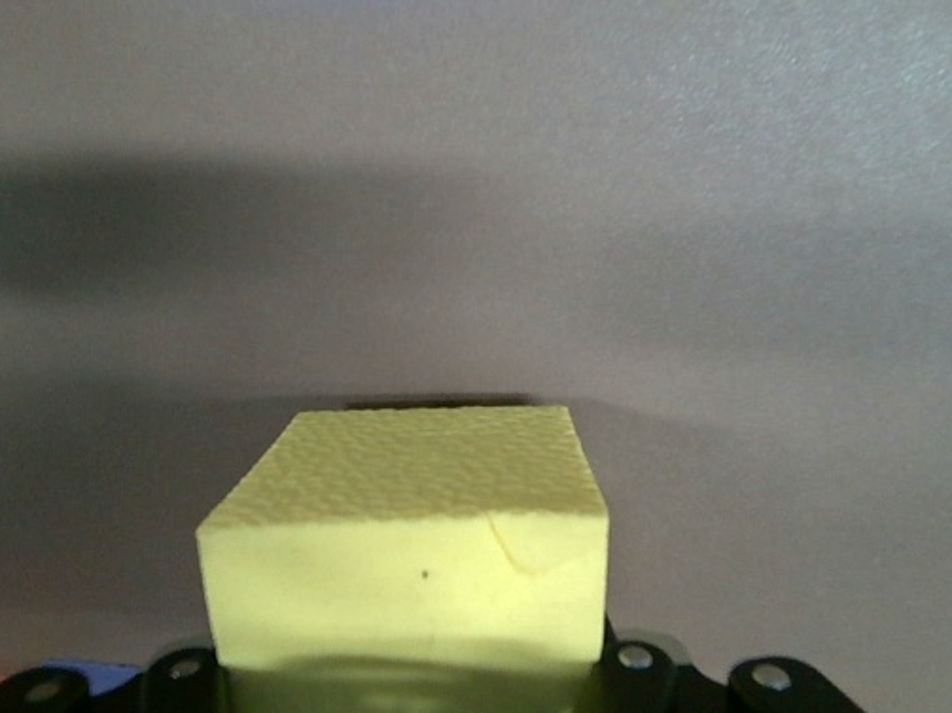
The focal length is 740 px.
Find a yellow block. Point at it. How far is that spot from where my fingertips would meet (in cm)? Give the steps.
Where the fingertips would meet: at (431, 585), depth ≈ 16.4 cm
Yellow block: at (405, 560), depth ≈ 10.6 cm
Forward = object depth - fingertip depth = 10.6 - 16.4 = -5.8 cm
Right of the fingertips ≈ 0.0 cm
Down from the fingertips ≈ -2.5 cm
Distance = √(forward² + right² + down²) = √((-5.8)² + 0.0² + (-2.5)²) = 6.3 cm
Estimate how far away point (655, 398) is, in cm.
17.6
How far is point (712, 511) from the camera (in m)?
0.183
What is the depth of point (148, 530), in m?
0.189
